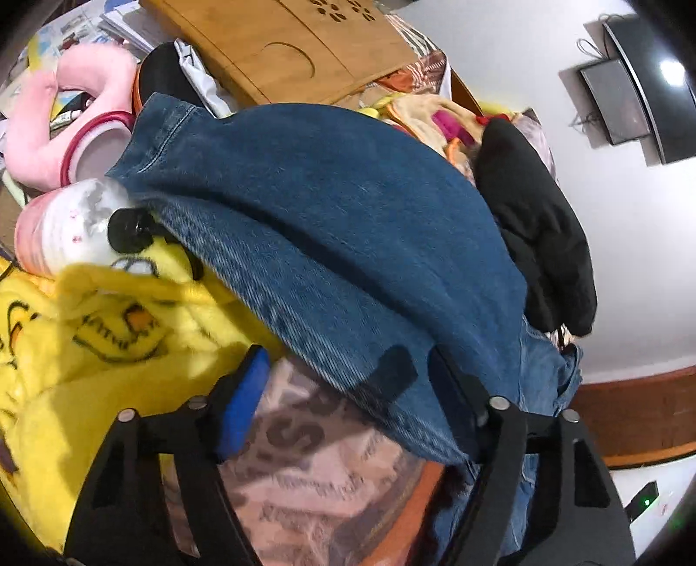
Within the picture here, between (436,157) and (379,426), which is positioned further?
(436,157)

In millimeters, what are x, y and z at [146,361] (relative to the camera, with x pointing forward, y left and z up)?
(98, 98, -39)

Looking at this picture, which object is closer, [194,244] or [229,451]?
[229,451]

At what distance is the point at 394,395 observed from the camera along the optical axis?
0.380ft

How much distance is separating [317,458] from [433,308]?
0.320ft

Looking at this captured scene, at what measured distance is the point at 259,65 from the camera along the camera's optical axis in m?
0.19

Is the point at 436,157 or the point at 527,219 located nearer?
the point at 436,157

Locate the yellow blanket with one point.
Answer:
(109, 331)

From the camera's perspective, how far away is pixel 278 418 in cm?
10.8

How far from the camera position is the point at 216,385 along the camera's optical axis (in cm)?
7.9

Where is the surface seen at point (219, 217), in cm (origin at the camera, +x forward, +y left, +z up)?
(10.9, 5.9, 2.9)

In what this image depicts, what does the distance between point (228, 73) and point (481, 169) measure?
0.28m

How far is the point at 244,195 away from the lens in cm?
11.1

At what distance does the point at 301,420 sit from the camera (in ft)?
0.37

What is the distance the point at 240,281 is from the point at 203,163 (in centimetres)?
6.8

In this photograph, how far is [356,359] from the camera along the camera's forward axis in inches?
4.48

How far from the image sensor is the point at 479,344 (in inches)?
5.77

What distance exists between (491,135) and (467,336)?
10.91 inches
